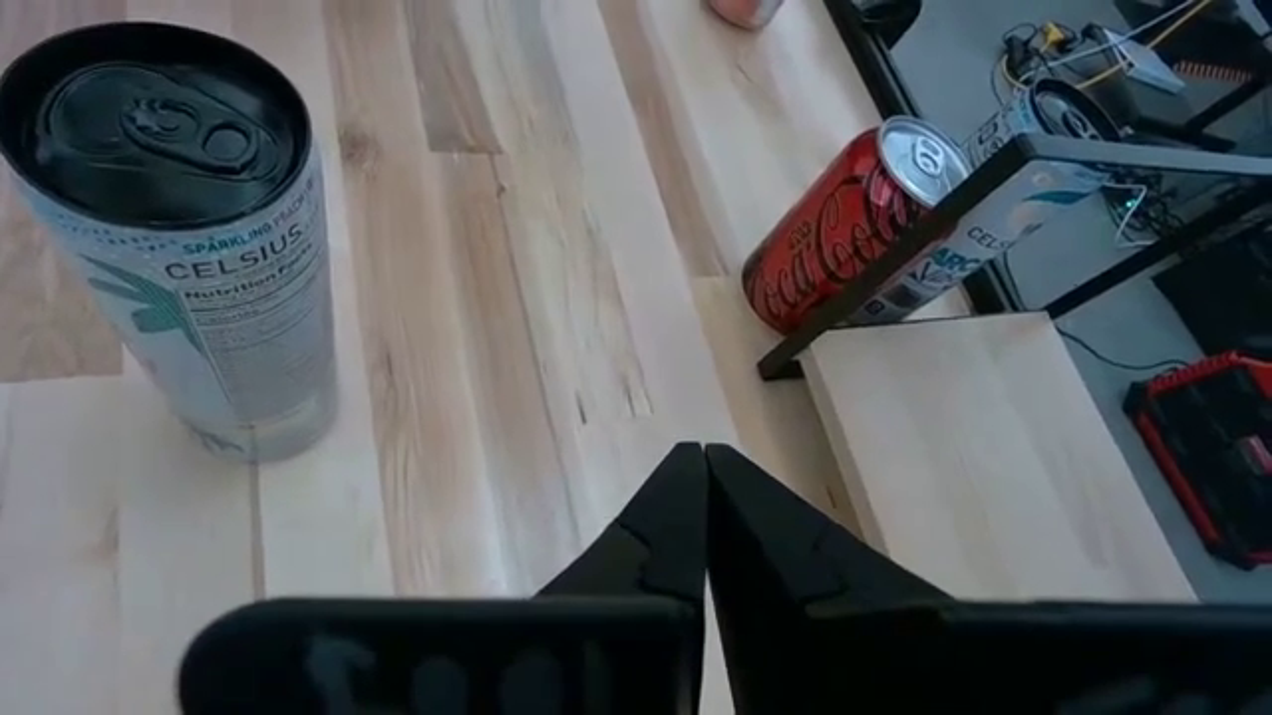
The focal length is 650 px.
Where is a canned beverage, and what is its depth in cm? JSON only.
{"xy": [156, 138], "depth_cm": 13.1}
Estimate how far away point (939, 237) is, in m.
0.25
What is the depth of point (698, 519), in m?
0.08
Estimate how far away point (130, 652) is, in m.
0.21
